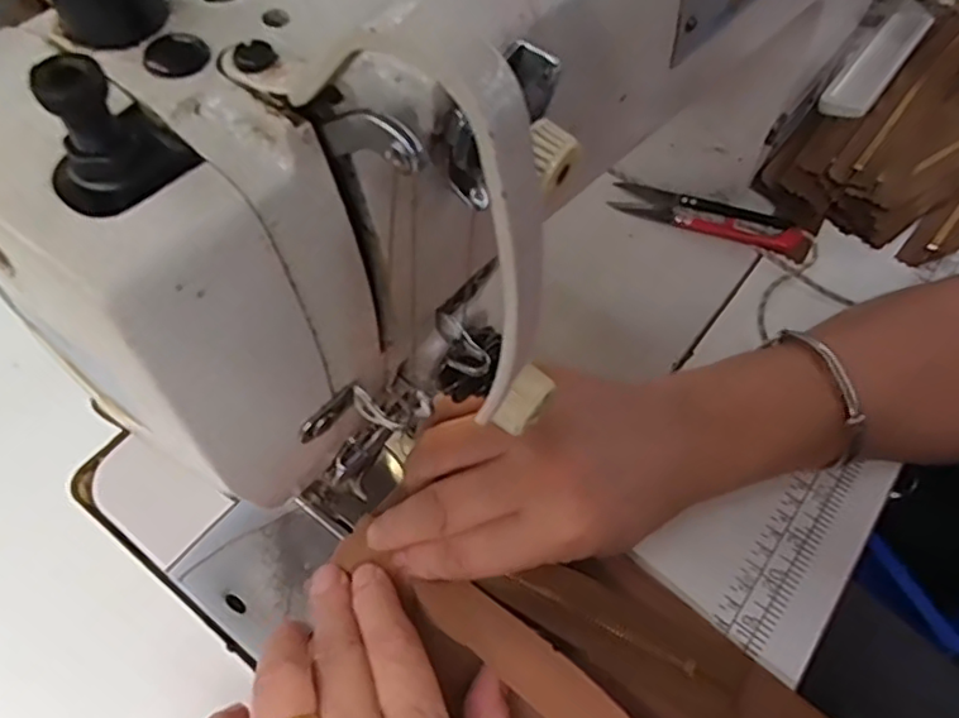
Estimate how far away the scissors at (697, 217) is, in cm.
41.6
